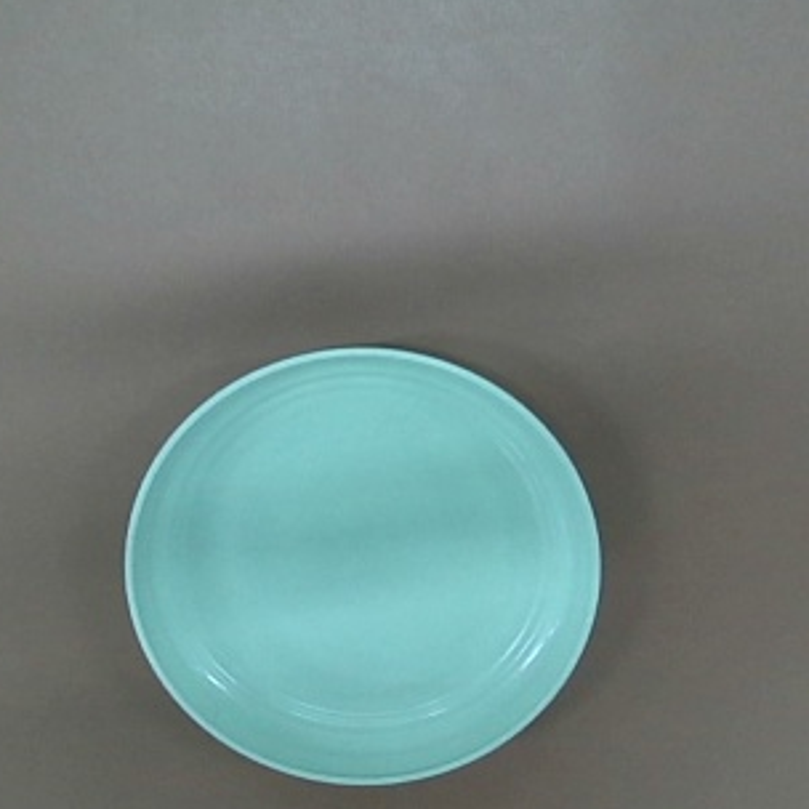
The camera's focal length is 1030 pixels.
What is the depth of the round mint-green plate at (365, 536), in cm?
42.6
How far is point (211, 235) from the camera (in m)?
0.41
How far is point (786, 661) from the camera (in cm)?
47.0
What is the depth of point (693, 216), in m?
0.41
